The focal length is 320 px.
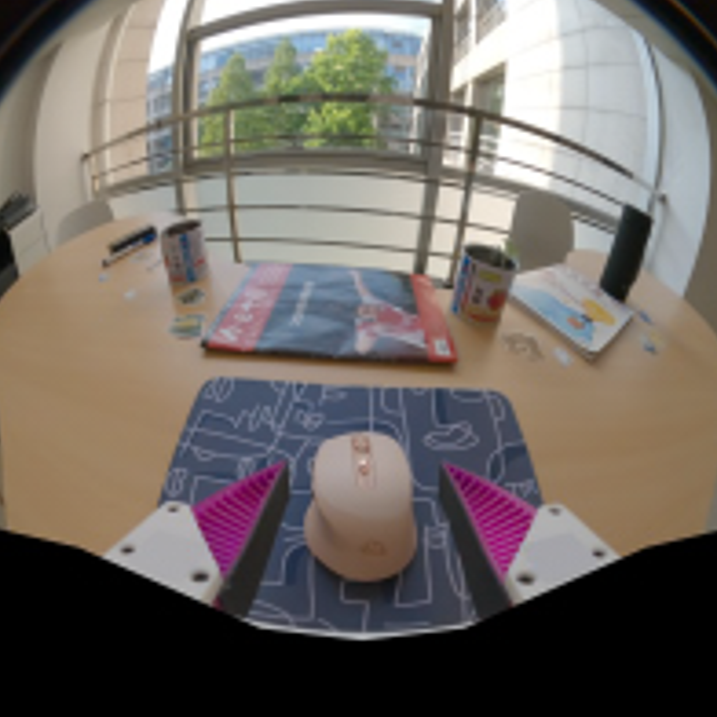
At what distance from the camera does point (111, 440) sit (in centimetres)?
22.9

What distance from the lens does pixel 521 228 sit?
3.654 feet

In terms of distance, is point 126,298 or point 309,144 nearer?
point 126,298

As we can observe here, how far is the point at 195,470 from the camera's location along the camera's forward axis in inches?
8.79

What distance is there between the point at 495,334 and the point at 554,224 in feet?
3.77

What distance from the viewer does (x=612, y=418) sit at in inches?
10.95

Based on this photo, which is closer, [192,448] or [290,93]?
[192,448]

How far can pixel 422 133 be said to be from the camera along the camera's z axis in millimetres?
1340

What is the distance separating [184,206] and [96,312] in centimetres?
171.5

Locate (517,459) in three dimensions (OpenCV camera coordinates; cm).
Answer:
(13.7, 8.8, 24.3)

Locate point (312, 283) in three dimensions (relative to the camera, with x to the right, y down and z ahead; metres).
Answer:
(-0.065, -0.106, 0.441)

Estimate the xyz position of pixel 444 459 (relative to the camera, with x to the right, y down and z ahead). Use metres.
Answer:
(0.070, 0.082, 0.245)

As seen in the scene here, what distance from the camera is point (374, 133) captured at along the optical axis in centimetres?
137.7

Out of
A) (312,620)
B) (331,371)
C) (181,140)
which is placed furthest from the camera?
(181,140)

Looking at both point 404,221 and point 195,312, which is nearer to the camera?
point 195,312

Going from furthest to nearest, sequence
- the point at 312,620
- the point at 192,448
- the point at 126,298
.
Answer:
the point at 126,298 > the point at 192,448 > the point at 312,620

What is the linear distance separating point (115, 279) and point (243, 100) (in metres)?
1.48

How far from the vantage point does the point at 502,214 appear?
5.013 feet

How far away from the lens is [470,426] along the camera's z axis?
0.888 ft

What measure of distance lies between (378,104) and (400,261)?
0.93m

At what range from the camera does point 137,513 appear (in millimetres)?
185

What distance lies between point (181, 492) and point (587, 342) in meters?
0.50

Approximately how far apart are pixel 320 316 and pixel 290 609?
31.0 centimetres
